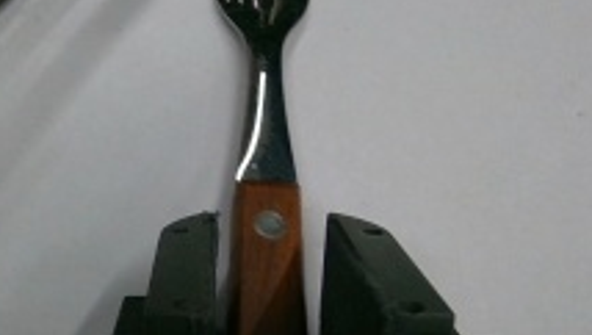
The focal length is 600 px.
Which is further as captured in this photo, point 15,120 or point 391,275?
point 15,120

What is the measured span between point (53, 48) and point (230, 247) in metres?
0.074

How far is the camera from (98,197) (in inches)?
4.77

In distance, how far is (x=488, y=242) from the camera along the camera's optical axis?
129mm

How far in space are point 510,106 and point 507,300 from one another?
0.049 meters

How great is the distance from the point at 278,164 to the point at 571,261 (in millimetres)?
63

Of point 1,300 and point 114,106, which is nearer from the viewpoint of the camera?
point 1,300

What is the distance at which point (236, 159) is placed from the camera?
0.131 meters

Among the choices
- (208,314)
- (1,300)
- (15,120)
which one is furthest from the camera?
(15,120)

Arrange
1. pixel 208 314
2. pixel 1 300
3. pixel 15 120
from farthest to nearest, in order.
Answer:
pixel 15 120 → pixel 1 300 → pixel 208 314

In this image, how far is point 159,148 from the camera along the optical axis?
129 mm

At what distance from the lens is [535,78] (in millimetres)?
155

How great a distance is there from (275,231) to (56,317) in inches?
1.82

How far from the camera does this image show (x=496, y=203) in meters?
0.134

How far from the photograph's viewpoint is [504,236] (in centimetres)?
13.0

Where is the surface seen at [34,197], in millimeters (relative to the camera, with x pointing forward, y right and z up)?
(119, -54, -6)

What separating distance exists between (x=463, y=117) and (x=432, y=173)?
1.8 cm

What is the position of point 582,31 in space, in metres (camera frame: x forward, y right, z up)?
(0.165, 0.071, 0.033)

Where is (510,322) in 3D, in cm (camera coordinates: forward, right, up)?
(12.0, 4.1, -3.0)

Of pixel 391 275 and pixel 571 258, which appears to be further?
pixel 571 258

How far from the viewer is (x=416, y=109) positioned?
0.475 feet

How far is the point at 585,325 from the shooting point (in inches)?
4.82
